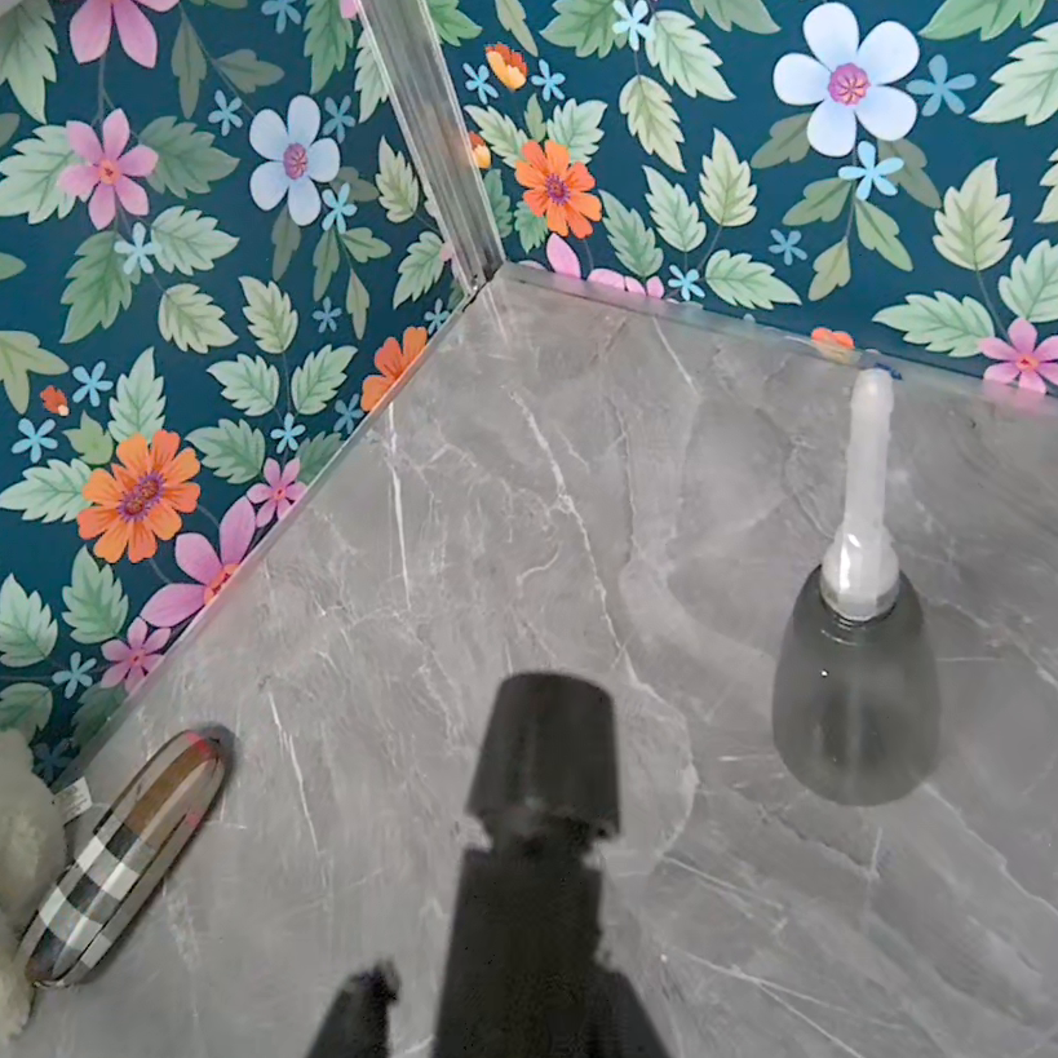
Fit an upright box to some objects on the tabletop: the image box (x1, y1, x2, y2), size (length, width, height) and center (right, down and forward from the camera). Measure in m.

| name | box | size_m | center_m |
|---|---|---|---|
| gray squeeze bottle | [773, 369, 940, 806] | [0.082, 0.069, 0.171] | [0.148, 0.060, 0.435] |
| plaid fabric case | [21, 732, 229, 986] | [0.162, 0.043, 0.039] | [-0.253, 0.196, 0.539] |

